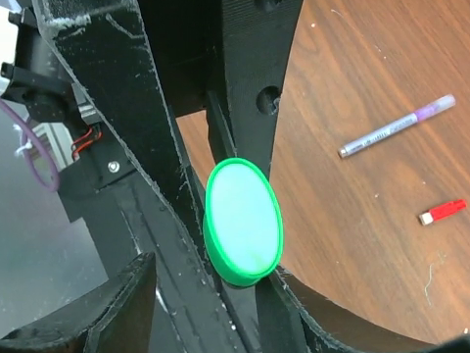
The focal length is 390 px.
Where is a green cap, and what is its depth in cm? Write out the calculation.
Position in the image: (243, 226)
Endpoints: (235, 158), (249, 285)
Size in the image = √((249 − 235)² + (285 − 158)²) = 128 px
Real size ≈ 3.8 cm
Depth = focal length × real size / size in the image = 390 × 3.8 / 128 = 11.6 cm
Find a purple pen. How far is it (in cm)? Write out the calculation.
Position in the image: (446, 103)
Endpoints: (339, 154), (454, 98)
Size in the image = √((454 − 339)² + (154 − 98)²) = 128 px
Real size ≈ 12.2 cm
Depth = focal length × real size / size in the image = 390 × 12.2 / 128 = 37.2 cm
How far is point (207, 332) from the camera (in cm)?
41.6
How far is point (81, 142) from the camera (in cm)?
47.0
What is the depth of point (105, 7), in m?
0.082
